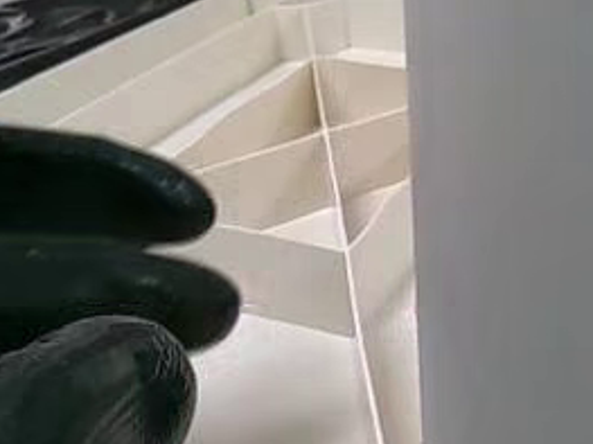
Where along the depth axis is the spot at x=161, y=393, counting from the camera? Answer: The spot at x=161, y=393 sits about 9.0 centimeters away.
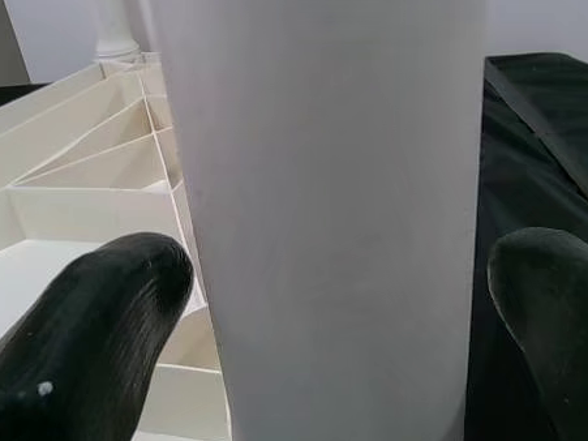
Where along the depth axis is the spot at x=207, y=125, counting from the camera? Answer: The spot at x=207, y=125 sits about 6.8 centimeters away.
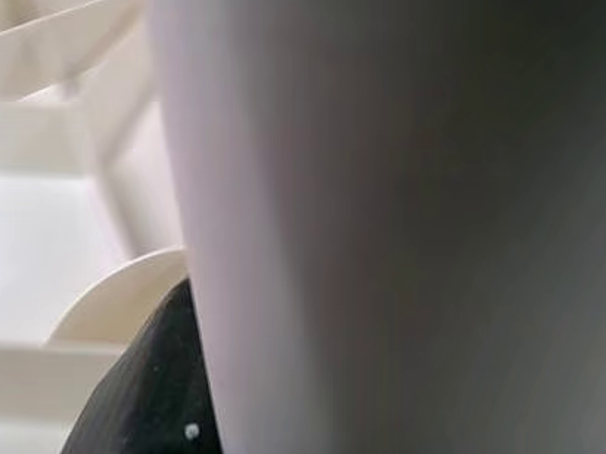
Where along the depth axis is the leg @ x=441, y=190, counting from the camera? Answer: The leg @ x=441, y=190 sits about 4.6 centimeters away.
